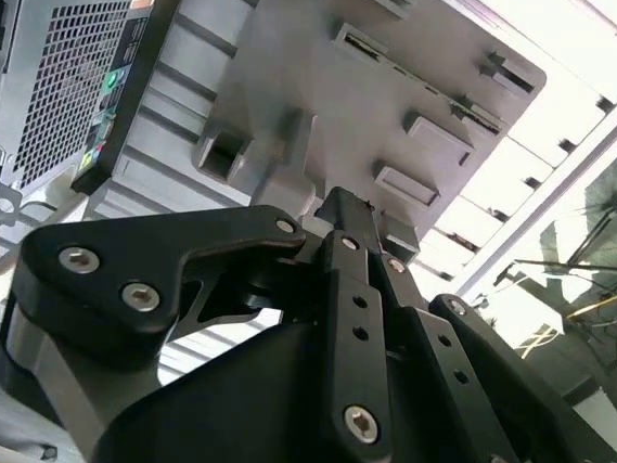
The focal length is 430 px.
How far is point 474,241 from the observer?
0.404m

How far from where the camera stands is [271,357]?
3.16 inches

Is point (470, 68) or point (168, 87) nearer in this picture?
point (470, 68)

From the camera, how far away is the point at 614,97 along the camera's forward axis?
0.333m

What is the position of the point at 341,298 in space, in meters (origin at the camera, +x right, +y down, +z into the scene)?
(0.007, 0.015, 0.094)

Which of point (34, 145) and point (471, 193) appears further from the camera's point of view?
point (471, 193)

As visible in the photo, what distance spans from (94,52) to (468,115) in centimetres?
25.5

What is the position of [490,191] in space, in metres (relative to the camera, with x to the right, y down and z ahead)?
(0.162, -0.036, 0.378)

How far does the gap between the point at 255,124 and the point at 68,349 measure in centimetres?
29.9

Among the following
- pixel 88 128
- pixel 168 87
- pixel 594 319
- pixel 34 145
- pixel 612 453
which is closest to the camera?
pixel 612 453

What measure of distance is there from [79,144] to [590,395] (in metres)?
1.870

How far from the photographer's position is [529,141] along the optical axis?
35.4 cm

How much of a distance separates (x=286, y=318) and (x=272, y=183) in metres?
0.120

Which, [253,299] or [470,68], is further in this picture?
[470,68]

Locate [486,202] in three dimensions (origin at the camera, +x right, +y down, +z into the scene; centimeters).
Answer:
(16.1, -2.6, 38.4)

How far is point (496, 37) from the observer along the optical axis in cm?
31.1

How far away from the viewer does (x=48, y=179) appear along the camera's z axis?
0.283 meters

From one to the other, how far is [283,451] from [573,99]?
0.373 meters

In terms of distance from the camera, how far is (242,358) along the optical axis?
0.077m

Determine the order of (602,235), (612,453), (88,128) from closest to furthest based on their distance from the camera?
(612,453)
(88,128)
(602,235)

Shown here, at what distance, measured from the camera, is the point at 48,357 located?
7.4 cm

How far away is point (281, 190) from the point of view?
0.748 feet
